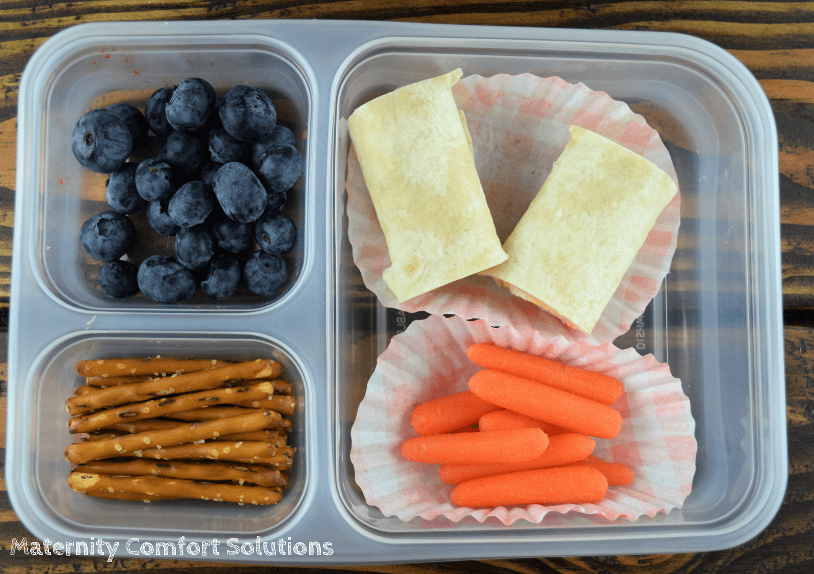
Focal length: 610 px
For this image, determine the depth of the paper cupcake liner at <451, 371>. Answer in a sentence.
Seen from the camera, the paper cupcake liner at <451, 371> lies at a depth of 0.191 metres.
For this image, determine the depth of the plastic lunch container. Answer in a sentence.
Seen from the camera, the plastic lunch container lies at a depth of 0.190 metres.
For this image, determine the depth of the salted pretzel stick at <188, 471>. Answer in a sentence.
Seen from the camera, the salted pretzel stick at <188, 471> lies at a depth of 0.178 metres.
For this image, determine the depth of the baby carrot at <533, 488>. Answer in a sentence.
Seen from the camera, the baby carrot at <533, 488> lies at a depth of 0.171 metres.
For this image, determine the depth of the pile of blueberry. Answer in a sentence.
Seen from the camera, the pile of blueberry lies at a depth of 0.169 metres.
